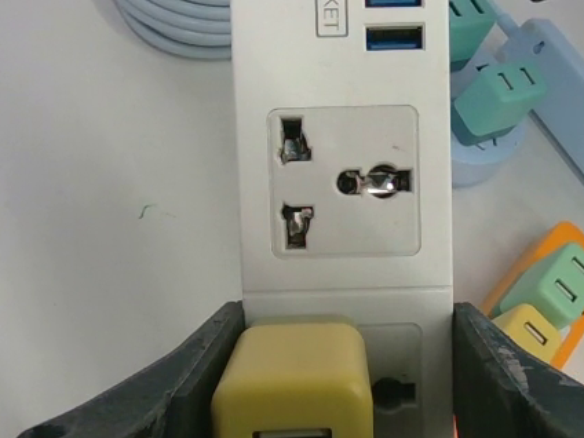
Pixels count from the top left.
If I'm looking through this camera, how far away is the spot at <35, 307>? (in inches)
10.9 inches
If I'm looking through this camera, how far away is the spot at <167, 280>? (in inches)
11.7 inches
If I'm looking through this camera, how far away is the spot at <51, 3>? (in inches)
14.2 inches
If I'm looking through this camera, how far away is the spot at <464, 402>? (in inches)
4.8 inches
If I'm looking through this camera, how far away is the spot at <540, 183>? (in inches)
15.5 inches
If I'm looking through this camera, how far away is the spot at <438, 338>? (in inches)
5.2 inches
